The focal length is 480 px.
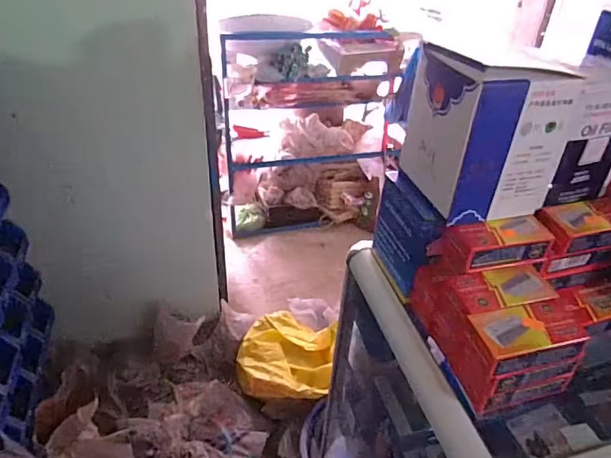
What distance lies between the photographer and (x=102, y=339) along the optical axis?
5.788 feet

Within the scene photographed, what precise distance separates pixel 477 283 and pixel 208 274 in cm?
150.3

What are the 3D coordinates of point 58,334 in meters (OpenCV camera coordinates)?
(-0.862, 0.370, 1.726)

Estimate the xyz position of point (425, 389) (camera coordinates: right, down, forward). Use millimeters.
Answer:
(130, 174, 512)

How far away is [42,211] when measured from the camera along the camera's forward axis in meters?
1.776

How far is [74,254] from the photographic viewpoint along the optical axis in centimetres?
180.7

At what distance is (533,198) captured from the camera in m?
0.530

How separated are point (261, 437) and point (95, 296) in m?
0.796

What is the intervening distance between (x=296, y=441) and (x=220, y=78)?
154.4cm

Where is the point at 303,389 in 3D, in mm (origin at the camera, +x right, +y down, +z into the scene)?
(-3, 523, 1561)

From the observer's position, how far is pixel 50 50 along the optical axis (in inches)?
63.65

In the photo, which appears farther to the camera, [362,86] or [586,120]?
[362,86]

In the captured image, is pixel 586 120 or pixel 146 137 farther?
pixel 146 137

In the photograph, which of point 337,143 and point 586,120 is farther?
point 337,143

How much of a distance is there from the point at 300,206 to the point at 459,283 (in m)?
2.276

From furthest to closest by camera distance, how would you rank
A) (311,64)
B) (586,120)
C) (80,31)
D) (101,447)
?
(311,64)
(80,31)
(101,447)
(586,120)

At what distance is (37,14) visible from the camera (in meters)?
1.564

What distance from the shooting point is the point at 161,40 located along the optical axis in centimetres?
164.1

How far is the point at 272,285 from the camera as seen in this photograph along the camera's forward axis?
2.412m

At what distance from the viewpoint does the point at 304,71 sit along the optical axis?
89.40 inches

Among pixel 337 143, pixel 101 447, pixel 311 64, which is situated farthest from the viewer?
pixel 337 143

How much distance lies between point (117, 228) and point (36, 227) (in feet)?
0.875

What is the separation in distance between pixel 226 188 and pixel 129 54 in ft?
3.028
